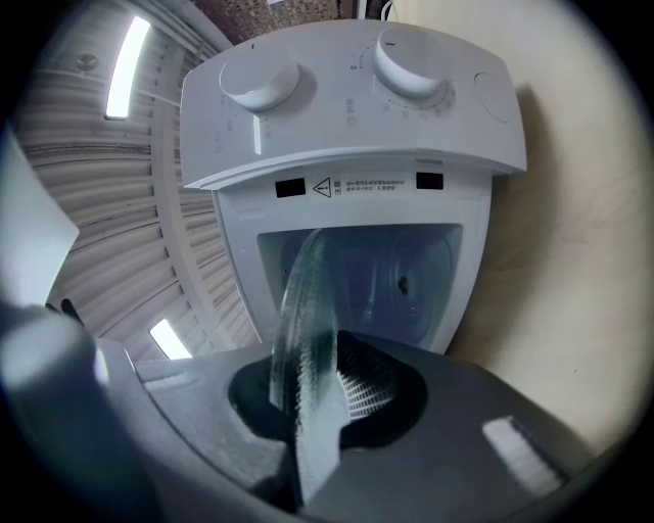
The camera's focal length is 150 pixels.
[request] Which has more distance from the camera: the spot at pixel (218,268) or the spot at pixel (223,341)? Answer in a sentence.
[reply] Between the spot at pixel (223,341) and the spot at pixel (218,268), the one lying at greater depth is the spot at pixel (218,268).
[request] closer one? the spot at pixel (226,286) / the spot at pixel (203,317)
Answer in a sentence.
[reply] Of the spot at pixel (226,286) and the spot at pixel (203,317), the shallower in depth is the spot at pixel (203,317).
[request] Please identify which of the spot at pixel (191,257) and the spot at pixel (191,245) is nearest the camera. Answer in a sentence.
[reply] Comparing the spot at pixel (191,257) and the spot at pixel (191,245), the smaller distance from the camera belongs to the spot at pixel (191,257).
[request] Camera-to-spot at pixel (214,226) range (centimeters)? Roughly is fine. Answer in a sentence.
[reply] The range from the camera to the spot at pixel (214,226) is 197 centimetres.
